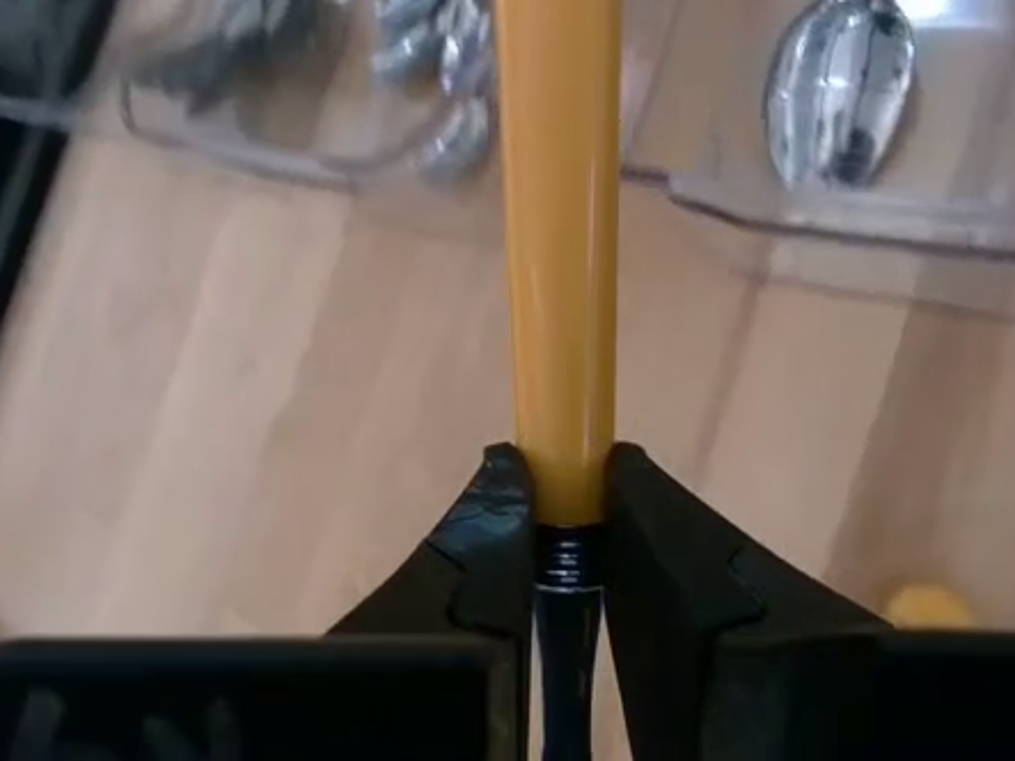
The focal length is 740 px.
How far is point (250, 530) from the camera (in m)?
0.367
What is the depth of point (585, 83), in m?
0.101
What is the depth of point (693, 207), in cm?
26.3
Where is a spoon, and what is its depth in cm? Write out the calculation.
Position in the image: (842, 76)
Endpoints: (782, 43), (910, 86)
Apparent size = √((910 - 782)² + (86 - 43)²) = 135 px
Actual size ≈ 4.4 cm
Distance from the camera = focal length × actual size / apparent size = 740 × 4.4 / 135 = 24.1 cm
